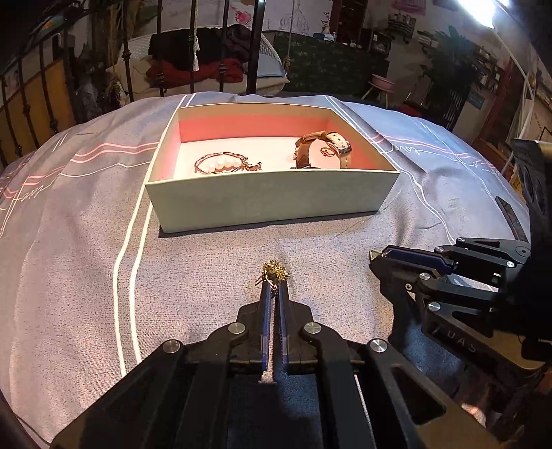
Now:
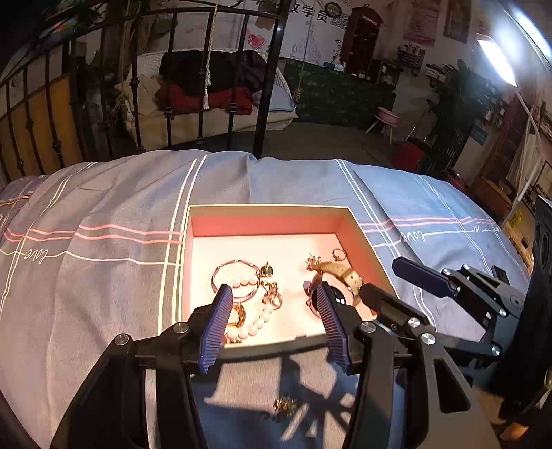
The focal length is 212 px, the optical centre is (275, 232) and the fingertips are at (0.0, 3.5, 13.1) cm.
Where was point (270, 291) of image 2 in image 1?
[253, 169]
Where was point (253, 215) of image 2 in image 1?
[238, 114]
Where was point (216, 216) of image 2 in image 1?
[202, 117]
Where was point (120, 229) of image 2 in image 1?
[112, 146]
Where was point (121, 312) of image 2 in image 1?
[102, 198]
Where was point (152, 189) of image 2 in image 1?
[144, 116]
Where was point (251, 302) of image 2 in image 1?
[232, 172]
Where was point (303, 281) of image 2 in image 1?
[290, 165]
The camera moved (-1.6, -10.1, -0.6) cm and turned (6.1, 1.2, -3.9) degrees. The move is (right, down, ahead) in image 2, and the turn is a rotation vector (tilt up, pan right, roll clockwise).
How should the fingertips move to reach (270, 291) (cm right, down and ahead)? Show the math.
In image 1: (253, 169)
Lens distortion: small
With the camera's turn undone = (253, 169) rotated by (-6.1, -1.2, 3.9) degrees = (253, 191)
Disparity in y = 191 - 291 = -100 px
Pixels from centre = 191 - 232 = -41 px
Depth = (focal length * move down - pixels from centre * move ahead) / disparity = (212 * (-10.1) - (-41) * (-0.6)) / (-100) = (-2141.2 - 24.6) / (-100) = -2165.8 / (-100) = 21.7 cm
Right of the camera = (x - centre x) * depth / focal length = (270 - 275) * 21.7 / 212 = -0.5 cm
Down from the camera = (y - centre y) * depth / focal length = (291 - 232) * 21.7 / 212 = 6.0 cm
From the fingertips = (right, down, depth) - fingertips = (-0.5, 6.0, 21.7) - (0.0, 3.5, 13.1) = (-0.5, 2.5, 8.6) cm
Between the fingers? no
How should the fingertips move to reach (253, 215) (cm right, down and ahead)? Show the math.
In image 1: (238, 114)
Lens distortion: too large to triangulate
Depth: about 24.3 cm
Right of the camera = (x - centre x) * depth / focal length = (253 - 275) * 24.3 / 212 = -2.5 cm
Down from the camera = (y - centre y) * depth / focal length = (215 - 232) * 24.3 / 212 = -1.9 cm
From the fingertips = (right, down, depth) - fingertips = (-2.5, -1.9, 24.3) - (0.0, 3.5, 13.1) = (-2.5, -5.4, 11.2) cm
Between the fingers? no
